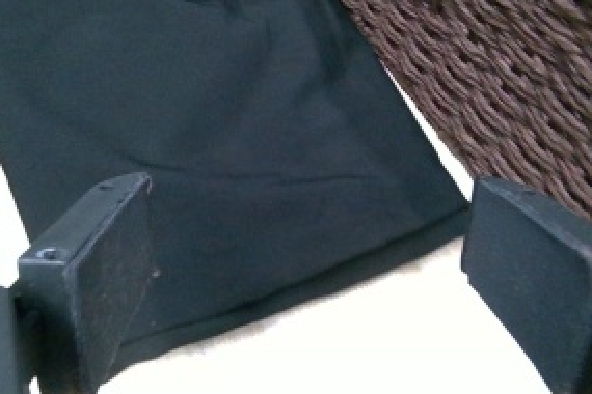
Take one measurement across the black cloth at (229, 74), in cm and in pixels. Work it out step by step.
Real span ≈ 20.3 cm
Edges: (5, 167), (351, 24)
Apparent span = √((351 - 5)² + (167 - 24)²) = 374 px
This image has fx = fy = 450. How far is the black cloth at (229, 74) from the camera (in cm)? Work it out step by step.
Distance = focal length × real span / apparent span = 450 × 20.3 / 374 = 24.4 cm
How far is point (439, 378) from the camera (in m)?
0.19
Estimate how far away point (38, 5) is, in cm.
25.7
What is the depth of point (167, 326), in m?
0.18
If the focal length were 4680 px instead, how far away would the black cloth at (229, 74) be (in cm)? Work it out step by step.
Distance = focal length × real span / apparent span = 4680 × 20.3 / 374 = 254.0 cm
